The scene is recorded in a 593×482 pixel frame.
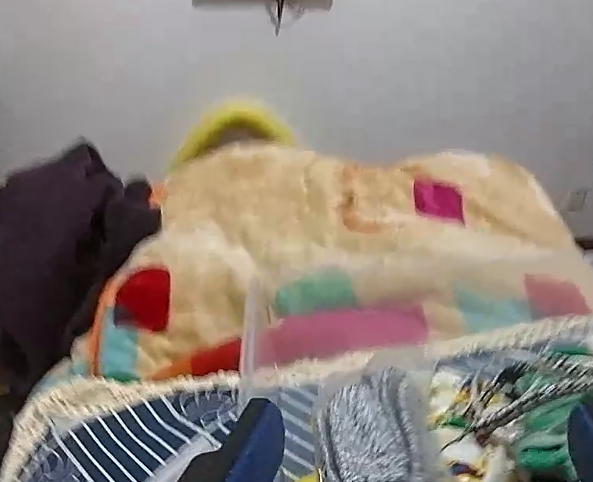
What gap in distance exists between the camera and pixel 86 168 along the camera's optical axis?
2.193 ft

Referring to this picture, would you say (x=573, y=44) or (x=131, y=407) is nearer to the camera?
(x=131, y=407)

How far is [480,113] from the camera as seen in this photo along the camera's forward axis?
57.85 inches

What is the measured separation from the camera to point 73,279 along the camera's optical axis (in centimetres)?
56.1

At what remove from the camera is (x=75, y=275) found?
562mm

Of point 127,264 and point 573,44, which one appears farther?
point 573,44

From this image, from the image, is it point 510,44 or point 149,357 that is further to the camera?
point 510,44

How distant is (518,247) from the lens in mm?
653

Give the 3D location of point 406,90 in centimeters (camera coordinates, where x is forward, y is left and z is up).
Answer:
(142.6, -32.3, 47.5)

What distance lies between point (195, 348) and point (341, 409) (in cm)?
38.0

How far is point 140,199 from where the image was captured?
2.453ft

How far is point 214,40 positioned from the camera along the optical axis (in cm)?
132.1

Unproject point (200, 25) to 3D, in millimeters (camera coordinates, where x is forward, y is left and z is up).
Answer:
(1296, 311, 621)

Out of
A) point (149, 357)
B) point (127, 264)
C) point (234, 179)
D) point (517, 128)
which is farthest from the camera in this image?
point (517, 128)

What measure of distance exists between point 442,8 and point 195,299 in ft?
3.94

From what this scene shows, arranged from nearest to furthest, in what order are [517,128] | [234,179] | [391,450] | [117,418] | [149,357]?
[391,450] < [117,418] < [149,357] < [234,179] < [517,128]

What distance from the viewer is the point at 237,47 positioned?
1.34 meters

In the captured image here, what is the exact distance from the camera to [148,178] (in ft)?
4.91

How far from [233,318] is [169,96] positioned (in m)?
1.03

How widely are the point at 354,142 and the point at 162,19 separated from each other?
718mm

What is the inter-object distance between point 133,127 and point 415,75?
882 millimetres

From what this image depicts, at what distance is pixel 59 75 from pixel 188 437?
140.5cm

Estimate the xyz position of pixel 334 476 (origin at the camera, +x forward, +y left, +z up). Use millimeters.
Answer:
(151, -10, -80)
